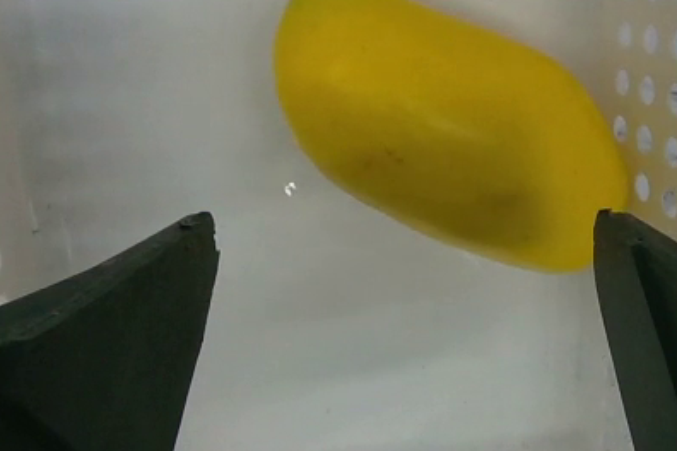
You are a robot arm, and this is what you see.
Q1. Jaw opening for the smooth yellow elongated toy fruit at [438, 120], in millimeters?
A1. 58 mm

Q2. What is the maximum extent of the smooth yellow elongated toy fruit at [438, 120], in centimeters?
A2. 10.9 cm

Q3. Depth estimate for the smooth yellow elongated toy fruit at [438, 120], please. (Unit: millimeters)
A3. 172 mm

